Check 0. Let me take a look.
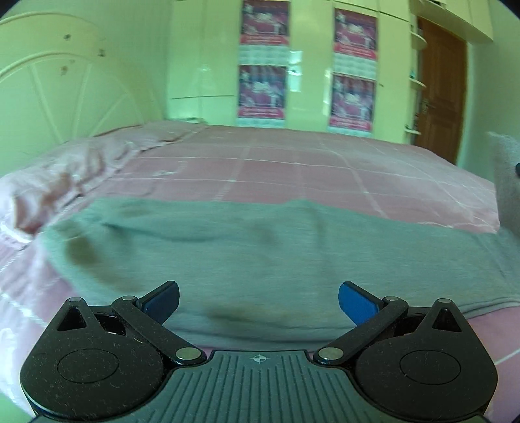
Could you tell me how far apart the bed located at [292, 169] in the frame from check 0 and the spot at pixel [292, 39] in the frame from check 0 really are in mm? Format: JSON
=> {"estimate_mm": 1607}
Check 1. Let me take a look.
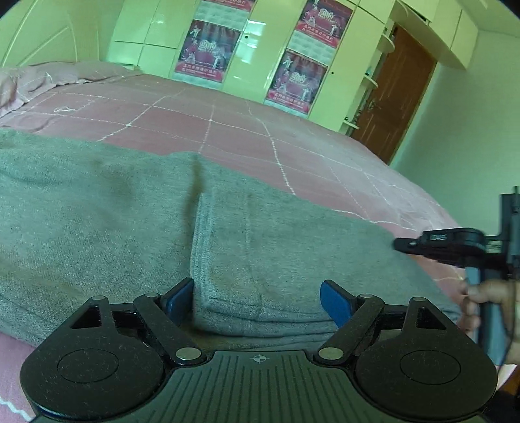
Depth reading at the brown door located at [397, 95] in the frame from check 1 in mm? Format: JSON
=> {"estimate_mm": 2211}
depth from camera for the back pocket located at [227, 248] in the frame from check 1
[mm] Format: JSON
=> {"estimate_mm": 182}
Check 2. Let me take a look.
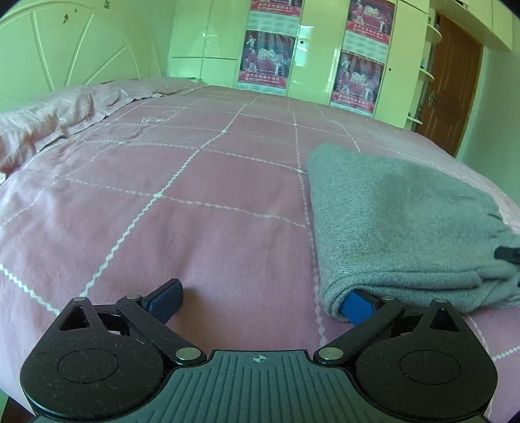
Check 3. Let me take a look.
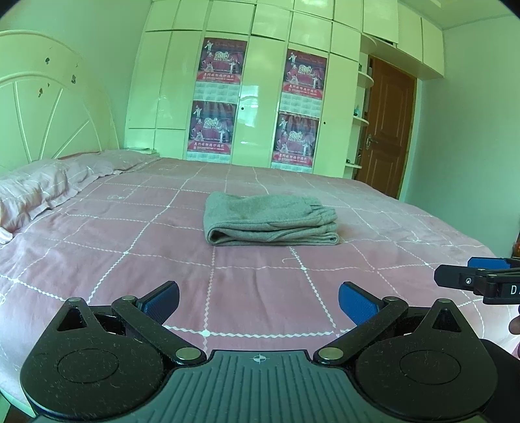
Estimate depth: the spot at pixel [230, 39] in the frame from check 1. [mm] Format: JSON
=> {"estimate_mm": 1422}
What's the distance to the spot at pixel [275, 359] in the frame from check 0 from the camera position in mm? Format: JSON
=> {"estimate_mm": 60}
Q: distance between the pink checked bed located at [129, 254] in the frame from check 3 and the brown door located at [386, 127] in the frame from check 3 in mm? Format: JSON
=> {"estimate_mm": 3118}
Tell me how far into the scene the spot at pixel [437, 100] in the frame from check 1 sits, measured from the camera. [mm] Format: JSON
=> {"estimate_mm": 2114}
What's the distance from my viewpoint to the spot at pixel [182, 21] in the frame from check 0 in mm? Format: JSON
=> {"estimate_mm": 1416}
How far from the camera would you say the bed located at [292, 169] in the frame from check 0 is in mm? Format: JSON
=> {"estimate_mm": 611}
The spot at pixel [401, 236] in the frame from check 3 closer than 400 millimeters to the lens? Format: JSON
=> {"estimate": false}
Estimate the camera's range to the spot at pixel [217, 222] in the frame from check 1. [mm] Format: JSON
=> {"estimate_mm": 204}
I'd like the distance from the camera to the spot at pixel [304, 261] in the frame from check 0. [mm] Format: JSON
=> {"estimate_mm": 268}
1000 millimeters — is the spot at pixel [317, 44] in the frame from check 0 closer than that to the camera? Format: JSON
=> {"estimate": false}
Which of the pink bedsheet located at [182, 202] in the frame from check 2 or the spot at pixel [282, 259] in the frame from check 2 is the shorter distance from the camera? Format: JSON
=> {"estimate": "spot at pixel [282, 259] in the frame from check 2"}
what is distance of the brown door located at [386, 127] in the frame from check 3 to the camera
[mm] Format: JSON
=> {"estimate_mm": 2560}
